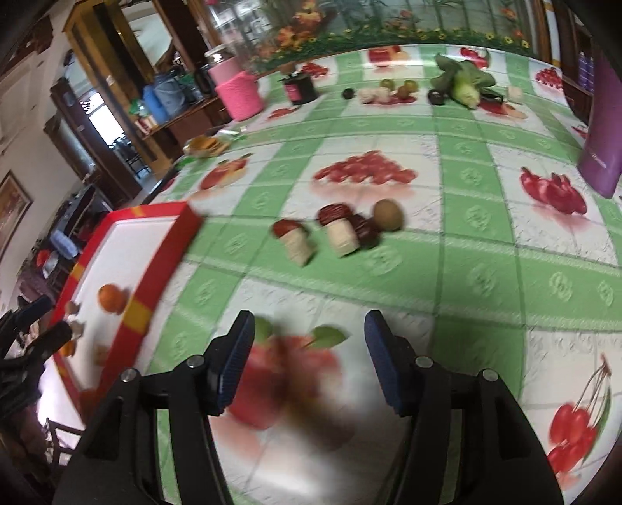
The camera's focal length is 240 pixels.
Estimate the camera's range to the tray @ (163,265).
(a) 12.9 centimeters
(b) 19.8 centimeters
(b)
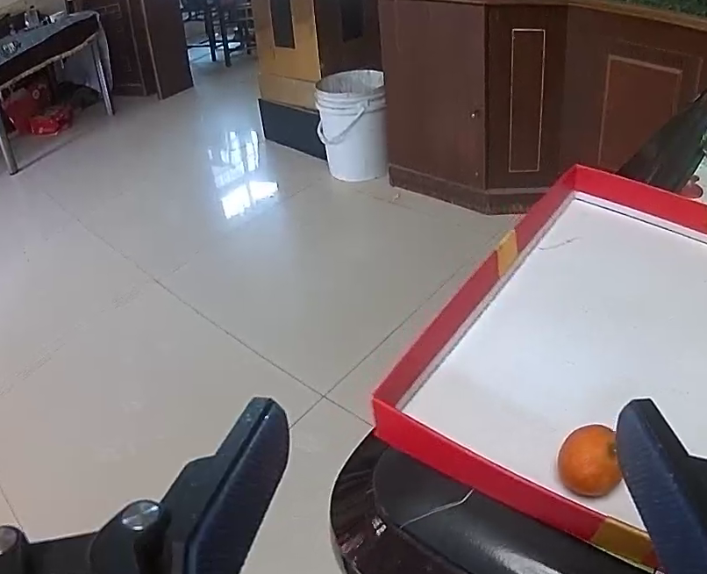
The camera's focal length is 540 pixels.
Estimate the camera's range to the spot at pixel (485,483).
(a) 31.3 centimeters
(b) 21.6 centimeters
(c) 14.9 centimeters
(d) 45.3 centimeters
(b)
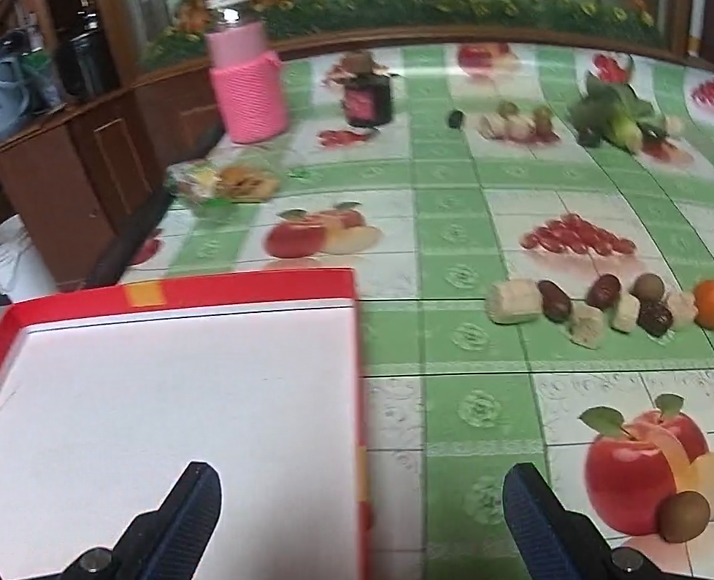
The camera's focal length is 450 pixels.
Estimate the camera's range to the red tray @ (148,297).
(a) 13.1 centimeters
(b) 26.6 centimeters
(b)
